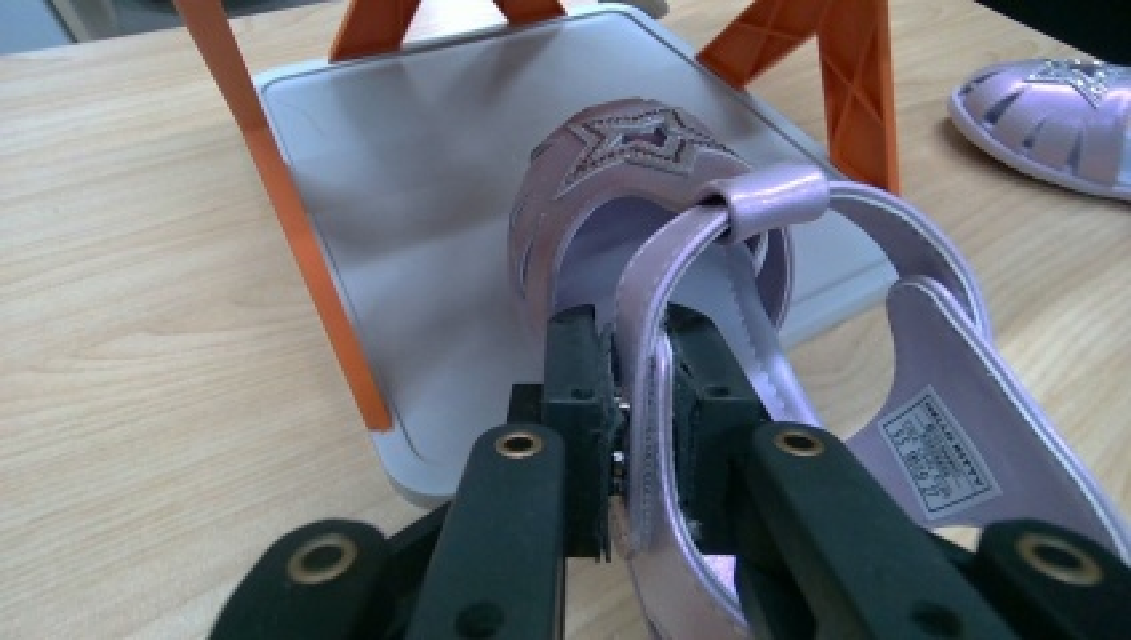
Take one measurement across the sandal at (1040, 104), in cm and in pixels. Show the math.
True size ≈ 5.8 cm
Endpoints: (1040, 60), (1040, 177)
Apparent size = 177 - 60 = 117 px
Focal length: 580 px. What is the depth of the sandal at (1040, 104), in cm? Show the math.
Depth = focal length × true size / apparent size = 580 × 5.8 / 117 = 28.8 cm
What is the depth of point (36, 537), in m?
0.17
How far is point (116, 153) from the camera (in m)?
0.27
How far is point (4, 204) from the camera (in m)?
0.24
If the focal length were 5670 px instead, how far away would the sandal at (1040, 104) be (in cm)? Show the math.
Depth = focal length × true size / apparent size = 5670 × 5.8 / 117 = 281.1 cm
